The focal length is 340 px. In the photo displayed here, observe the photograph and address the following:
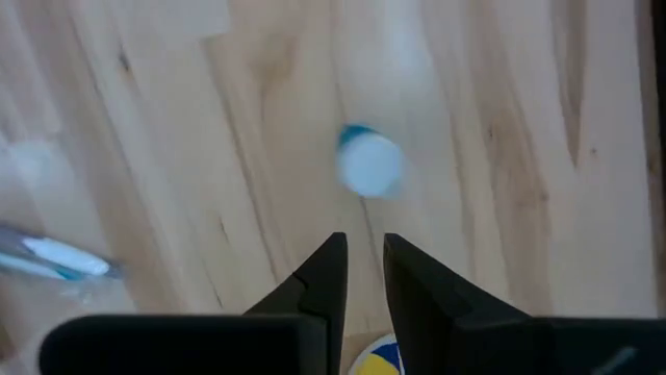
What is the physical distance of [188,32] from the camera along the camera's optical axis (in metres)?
0.20

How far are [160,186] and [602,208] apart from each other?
0.28 m

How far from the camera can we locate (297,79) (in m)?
0.20

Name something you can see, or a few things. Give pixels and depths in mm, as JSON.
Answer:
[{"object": "white cap", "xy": [370, 165], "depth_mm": 119}]

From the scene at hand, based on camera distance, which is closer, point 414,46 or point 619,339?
point 619,339

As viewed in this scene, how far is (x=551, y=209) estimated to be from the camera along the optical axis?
20.4 centimetres

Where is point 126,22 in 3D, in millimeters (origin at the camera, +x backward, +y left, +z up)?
(-206, 127, 102)

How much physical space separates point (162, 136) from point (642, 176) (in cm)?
29.2

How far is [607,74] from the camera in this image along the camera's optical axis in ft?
0.61

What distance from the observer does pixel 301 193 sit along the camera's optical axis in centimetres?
21.7

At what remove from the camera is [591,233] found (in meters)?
0.20

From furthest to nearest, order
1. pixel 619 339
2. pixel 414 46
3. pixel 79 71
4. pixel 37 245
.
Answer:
pixel 37 245 > pixel 79 71 > pixel 414 46 > pixel 619 339

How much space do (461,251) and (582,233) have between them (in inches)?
2.84

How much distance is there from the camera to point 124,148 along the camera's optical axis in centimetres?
22.2

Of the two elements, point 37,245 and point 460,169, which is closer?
point 460,169

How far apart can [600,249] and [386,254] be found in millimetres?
185

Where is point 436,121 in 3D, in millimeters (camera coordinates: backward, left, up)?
(-200, -61, 40)

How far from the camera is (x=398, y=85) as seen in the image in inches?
7.80
